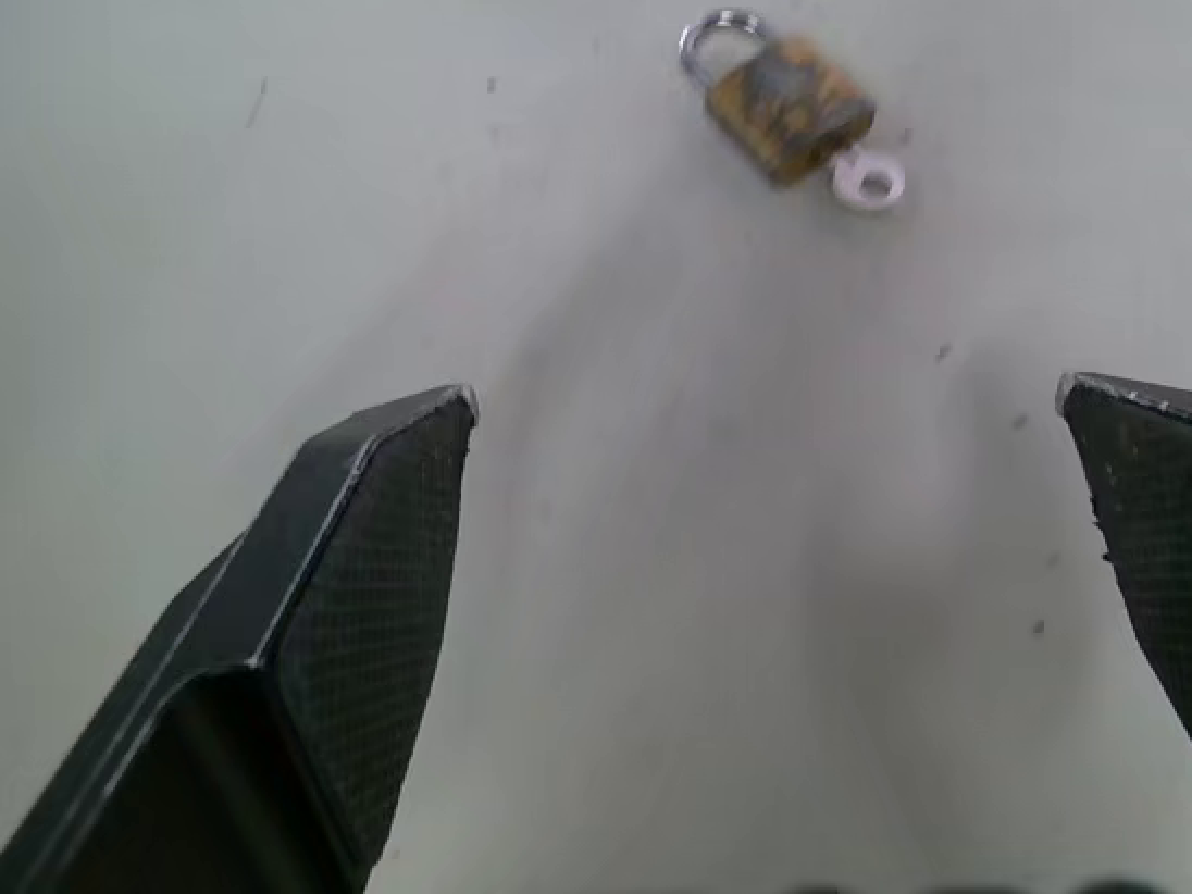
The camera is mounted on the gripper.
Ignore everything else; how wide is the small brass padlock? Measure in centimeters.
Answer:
2.3 centimetres.
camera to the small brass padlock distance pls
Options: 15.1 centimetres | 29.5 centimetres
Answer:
15.1 centimetres
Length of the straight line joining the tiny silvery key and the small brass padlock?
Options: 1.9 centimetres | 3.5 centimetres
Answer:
1.9 centimetres
